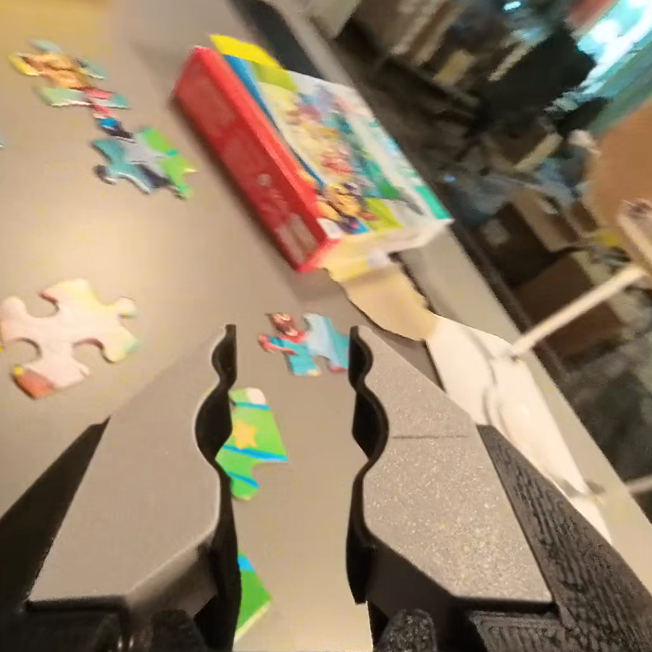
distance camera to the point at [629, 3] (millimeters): 5298
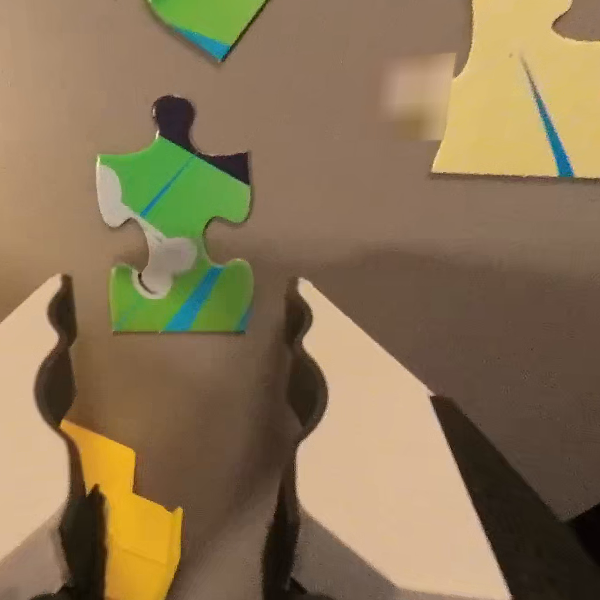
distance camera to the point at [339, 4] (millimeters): 141
